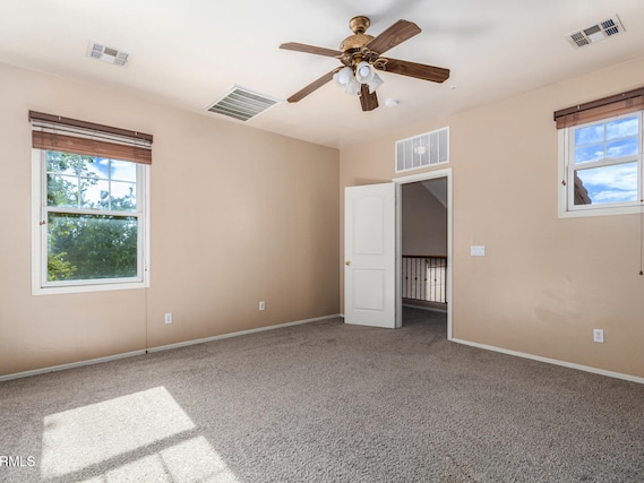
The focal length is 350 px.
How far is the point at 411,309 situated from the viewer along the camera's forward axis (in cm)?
646

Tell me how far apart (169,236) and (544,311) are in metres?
4.06

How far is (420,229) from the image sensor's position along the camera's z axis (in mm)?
7156

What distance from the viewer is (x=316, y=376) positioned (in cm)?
314

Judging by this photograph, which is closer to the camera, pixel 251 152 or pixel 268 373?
pixel 268 373

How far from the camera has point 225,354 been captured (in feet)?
12.3

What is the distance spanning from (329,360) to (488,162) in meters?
2.81

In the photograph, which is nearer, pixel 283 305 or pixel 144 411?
pixel 144 411

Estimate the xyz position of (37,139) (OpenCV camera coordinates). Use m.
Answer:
(-2.56, -0.92, 3.12)

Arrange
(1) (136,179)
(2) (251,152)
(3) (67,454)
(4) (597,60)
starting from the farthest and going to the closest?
1. (2) (251,152)
2. (1) (136,179)
3. (4) (597,60)
4. (3) (67,454)

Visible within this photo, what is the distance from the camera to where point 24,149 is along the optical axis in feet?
10.1

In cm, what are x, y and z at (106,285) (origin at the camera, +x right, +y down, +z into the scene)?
(-219, 45, 353)

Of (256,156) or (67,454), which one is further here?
(256,156)

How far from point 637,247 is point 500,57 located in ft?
6.56

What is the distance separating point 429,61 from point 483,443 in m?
2.94

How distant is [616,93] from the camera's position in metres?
3.14

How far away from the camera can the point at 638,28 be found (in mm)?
2611

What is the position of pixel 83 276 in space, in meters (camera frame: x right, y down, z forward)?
(-2.36, 0.35, 3.43)

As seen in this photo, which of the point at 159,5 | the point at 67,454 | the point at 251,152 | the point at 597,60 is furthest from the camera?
the point at 251,152

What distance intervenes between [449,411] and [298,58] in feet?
9.84

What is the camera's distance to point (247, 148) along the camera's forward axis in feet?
15.2

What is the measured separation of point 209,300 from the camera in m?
4.28

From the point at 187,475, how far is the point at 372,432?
1089 mm
